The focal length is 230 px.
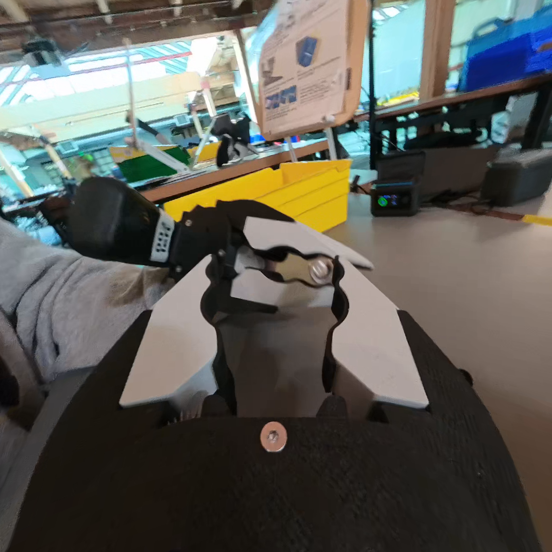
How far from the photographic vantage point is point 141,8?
4018 millimetres

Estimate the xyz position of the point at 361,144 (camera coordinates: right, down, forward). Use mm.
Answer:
(1684, -2604, 4576)

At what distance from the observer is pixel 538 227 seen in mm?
281

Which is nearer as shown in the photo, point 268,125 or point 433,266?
point 433,266

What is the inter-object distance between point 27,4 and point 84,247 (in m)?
6.28

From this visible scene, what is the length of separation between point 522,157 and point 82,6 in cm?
643.3

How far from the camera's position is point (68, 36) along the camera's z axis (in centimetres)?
386.4

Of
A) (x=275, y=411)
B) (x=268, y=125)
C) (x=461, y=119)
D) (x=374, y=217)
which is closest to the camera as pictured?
(x=275, y=411)

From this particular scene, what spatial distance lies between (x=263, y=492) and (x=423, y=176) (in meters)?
0.60

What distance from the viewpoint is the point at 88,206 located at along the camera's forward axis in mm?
116

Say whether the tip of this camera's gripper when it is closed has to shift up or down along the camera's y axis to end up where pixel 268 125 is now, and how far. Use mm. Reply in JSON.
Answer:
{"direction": "up", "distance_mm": 447}

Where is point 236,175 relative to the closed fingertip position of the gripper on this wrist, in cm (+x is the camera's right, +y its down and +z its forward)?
(-12.5, -31.0, 58.8)

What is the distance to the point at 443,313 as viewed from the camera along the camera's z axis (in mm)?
208

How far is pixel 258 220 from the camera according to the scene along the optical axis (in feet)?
0.60

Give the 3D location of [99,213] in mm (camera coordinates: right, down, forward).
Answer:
(-88, -31, 116)

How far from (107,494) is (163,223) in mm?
168

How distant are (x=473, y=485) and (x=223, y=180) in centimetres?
79.2

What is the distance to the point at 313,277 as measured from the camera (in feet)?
0.50

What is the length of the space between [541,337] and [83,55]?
664.5 centimetres

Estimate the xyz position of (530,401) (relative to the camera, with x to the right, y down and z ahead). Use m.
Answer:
(0.153, 0.076, 0.140)

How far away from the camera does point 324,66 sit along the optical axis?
537mm

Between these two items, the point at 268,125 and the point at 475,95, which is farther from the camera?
the point at 475,95

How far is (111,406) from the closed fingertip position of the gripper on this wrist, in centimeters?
11.3

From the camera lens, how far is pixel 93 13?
3.83 meters

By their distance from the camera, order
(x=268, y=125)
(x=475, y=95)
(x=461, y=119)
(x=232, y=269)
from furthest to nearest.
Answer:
1. (x=461, y=119)
2. (x=475, y=95)
3. (x=268, y=125)
4. (x=232, y=269)

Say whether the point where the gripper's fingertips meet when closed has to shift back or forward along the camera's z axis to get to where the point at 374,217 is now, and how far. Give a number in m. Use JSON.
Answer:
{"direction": "forward", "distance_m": 0.266}
